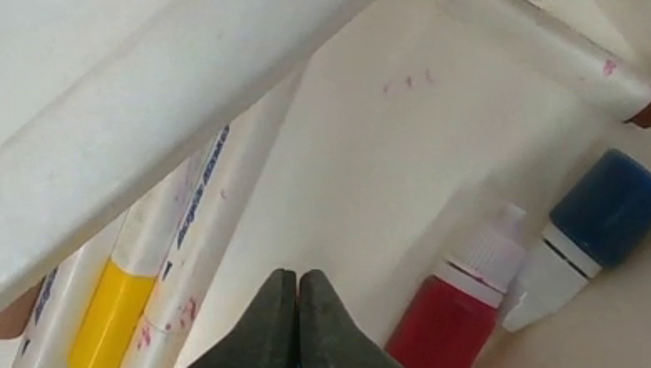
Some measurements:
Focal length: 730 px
distance from camera to the spot at (92, 268): 17.6 cm
distance from camera to the spot at (521, 153): 18.9 cm
distance from camera to the spot at (507, 261): 17.7 cm
distance from camera to the spot at (563, 219): 17.9 cm
distance from camera to the spot at (96, 300): 17.8 cm
distance from camera to the spot at (583, 365): 15.6 cm
